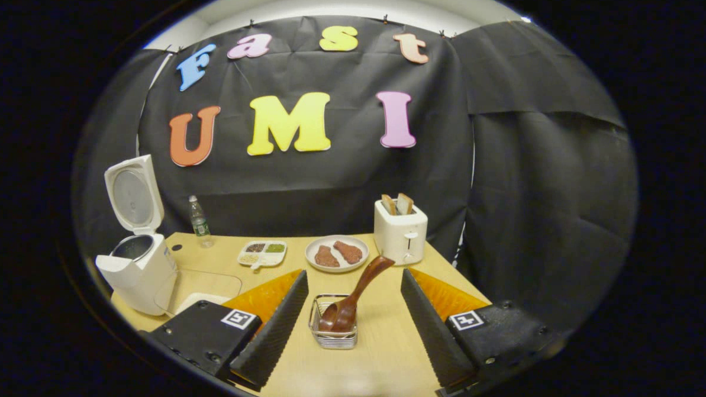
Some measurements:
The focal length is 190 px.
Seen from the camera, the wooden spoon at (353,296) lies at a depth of 0.26 metres.
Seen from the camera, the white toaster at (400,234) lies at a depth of 0.47 metres.
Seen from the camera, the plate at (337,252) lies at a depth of 0.57 metres.
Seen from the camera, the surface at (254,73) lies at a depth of 0.60 metres.
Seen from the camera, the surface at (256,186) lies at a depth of 0.72 metres.
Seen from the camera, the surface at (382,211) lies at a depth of 0.54 metres.
